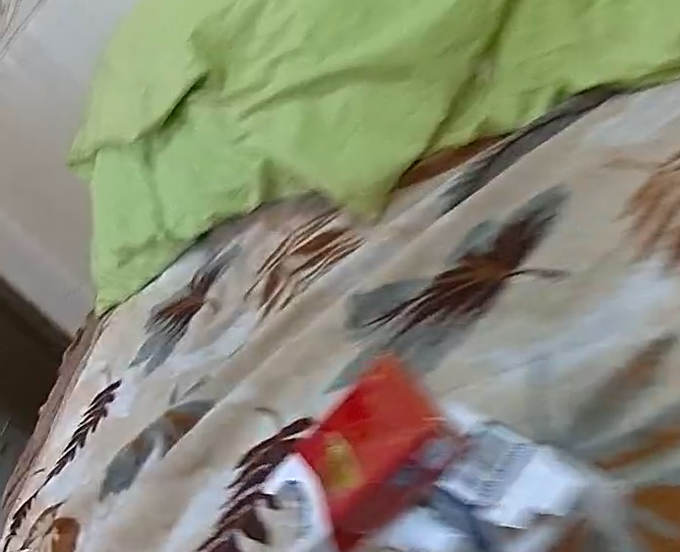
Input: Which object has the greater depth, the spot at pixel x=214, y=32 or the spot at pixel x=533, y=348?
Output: The spot at pixel x=214, y=32
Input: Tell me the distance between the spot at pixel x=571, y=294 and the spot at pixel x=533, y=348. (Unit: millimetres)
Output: Approx. 40 mm
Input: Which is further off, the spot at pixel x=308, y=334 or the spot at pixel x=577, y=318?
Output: The spot at pixel x=308, y=334
